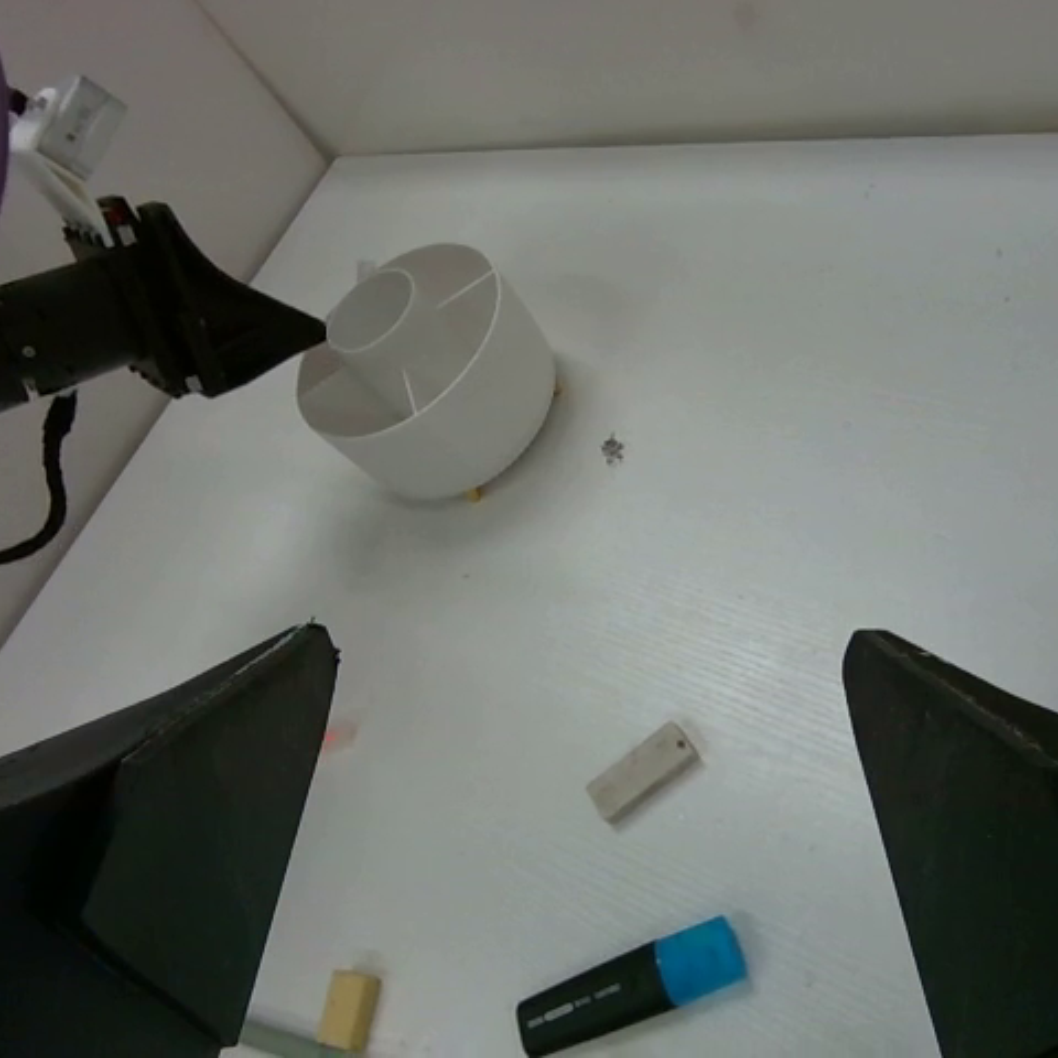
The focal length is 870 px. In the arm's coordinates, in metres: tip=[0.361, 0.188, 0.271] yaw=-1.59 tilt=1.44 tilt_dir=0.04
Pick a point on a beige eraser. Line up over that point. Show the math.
Beige eraser: pixel (353, 992)
Where the gripper would land: (864, 897)
Error right in the picture ≈ -0.247 m
Error up in the picture ≈ -0.030 m
Picture right, in the arm's axes = (cos(yaw), sin(yaw)) = (cos(-1.59), sin(-1.59)) = (-0.019, -1.000)
Picture up, in the arm's axes = (-sin(yaw), cos(yaw)) = (1.000, -0.019)
Move = error right × picture right + error up × picture up = -0.247 × (-0.019, -1.000) + (-0.030) × (1.000, -0.019) = (-0.025, 0.248) m
New position = tip + move = (0.361, 0.188) + (-0.025, 0.248) = (0.336, 0.436) m
Length of the move = √((-0.025)² + 0.248²) = 0.249 m
Lined up before moving (within 0.02 m)? 0.249 ≥ 0.02, so no
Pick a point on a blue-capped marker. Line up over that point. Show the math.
Blue-capped marker: pixel (671, 970)
Where the gripper would land: (864, 897)
Error right in the picture ≈ -0.080 m
Error up in the picture ≈ -0.026 m
Picture right, in the arm's axes = (cos(yaw), sin(yaw)) = (cos(-1.59), sin(-1.59)) = (-0.019, -1.000)
Picture up, in the arm's axes = (-sin(yaw), cos(yaw)) = (1.000, -0.019)
Move = error right × picture right + error up × picture up = -0.080 × (-0.019, -1.000) + (-0.026) × (1.000, -0.019) = (-0.024, 0.080) m
New position = tip + move = (0.361, 0.188) + (-0.024, 0.080) = (0.337, 0.268) m
Length of the move = √((-0.024)² + 0.080²) = 0.084 m
Lined up before moving (within 0.02 m)? 0.084 ≥ 0.02, so no
